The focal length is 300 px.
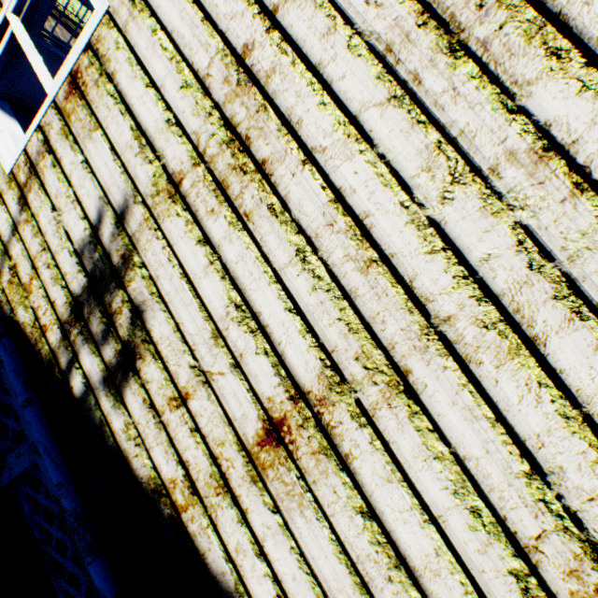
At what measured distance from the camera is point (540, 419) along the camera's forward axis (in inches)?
47.0

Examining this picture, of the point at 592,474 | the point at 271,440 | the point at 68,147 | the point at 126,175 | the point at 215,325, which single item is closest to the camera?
the point at 592,474

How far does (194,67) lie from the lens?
175cm

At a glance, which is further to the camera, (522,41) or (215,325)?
(215,325)

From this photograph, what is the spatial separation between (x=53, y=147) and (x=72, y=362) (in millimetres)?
1655

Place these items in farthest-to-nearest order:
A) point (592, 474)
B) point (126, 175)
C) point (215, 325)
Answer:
point (126, 175) > point (215, 325) > point (592, 474)

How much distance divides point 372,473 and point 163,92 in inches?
97.4

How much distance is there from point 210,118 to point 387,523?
92.3 inches

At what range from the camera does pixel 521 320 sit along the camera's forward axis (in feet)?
3.94

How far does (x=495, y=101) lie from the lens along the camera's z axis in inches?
47.2

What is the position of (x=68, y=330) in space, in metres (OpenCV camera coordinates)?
(-1.79, 0.24, 2.32)

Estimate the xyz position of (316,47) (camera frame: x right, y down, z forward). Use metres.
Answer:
(0.08, -1.24, 1.47)

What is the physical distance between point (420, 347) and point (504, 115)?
100cm

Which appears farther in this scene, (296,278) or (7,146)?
(7,146)

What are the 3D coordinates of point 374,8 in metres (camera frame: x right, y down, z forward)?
(0.34, -1.32, 1.36)

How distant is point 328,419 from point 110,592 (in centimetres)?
228

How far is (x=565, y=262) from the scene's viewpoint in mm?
1139

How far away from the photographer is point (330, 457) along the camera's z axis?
1544 mm

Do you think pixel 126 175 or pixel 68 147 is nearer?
pixel 126 175

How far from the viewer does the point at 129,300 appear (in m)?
2.05

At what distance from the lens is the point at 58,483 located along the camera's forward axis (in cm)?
233

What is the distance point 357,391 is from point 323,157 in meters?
1.17

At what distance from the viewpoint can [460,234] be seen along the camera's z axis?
1270 mm
